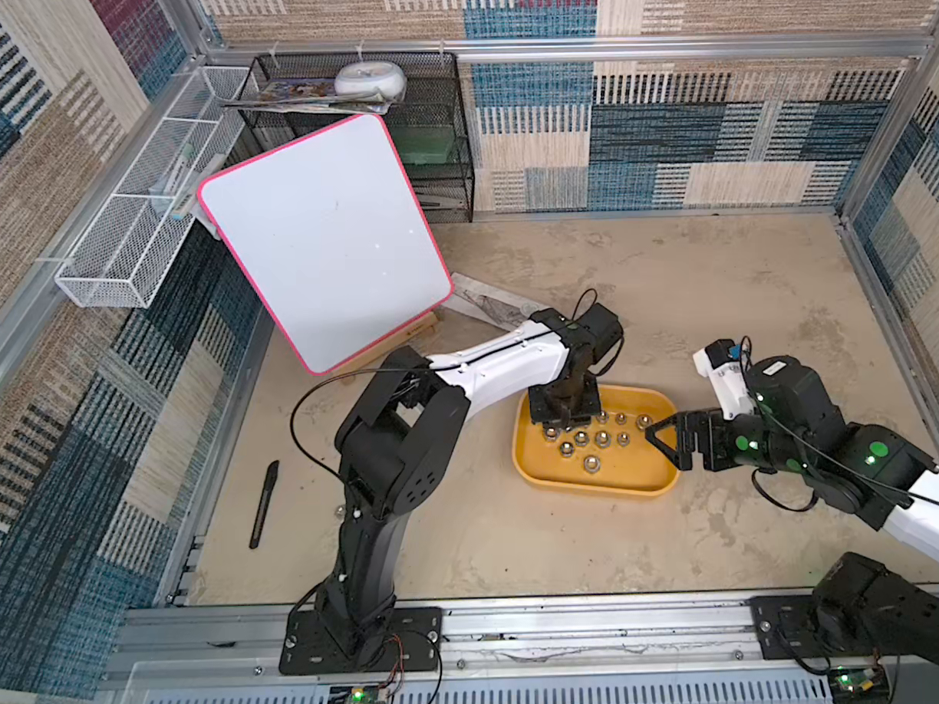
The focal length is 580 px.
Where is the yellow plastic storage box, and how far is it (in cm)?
(611, 453), 90.5 cm
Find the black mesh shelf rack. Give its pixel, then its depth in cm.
(288, 104), 80.7 cm
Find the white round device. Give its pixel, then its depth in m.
(385, 82), 0.895 m
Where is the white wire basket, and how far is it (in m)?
(122, 259), 0.714 m
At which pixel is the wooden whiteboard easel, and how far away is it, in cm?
(430, 321), 100.7 cm
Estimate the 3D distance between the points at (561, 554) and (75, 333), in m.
0.68
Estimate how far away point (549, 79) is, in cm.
102.6
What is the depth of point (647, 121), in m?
1.10
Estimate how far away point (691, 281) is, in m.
1.13
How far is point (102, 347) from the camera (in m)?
0.74
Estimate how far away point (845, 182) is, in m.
1.22
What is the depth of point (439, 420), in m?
0.51
